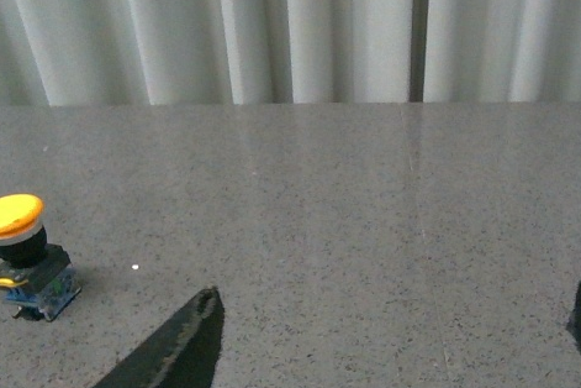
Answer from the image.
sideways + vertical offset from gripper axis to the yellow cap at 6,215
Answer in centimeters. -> 20.5 centimeters left, 8.5 centimeters down.
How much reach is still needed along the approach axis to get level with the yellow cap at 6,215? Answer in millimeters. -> 162 millimeters.
